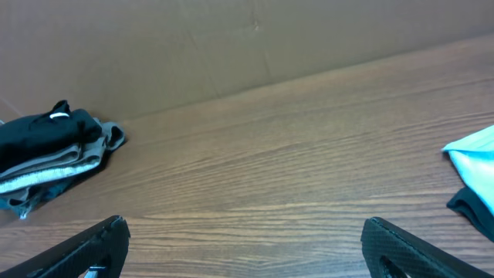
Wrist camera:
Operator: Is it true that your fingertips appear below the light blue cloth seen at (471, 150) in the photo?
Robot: yes
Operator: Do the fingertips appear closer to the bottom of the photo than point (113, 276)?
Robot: no
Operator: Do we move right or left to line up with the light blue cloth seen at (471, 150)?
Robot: right
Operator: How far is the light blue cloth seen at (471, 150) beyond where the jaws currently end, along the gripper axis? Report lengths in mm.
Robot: 167 mm
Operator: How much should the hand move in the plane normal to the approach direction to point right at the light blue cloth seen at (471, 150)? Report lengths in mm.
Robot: right: 243 mm, then down: 52 mm
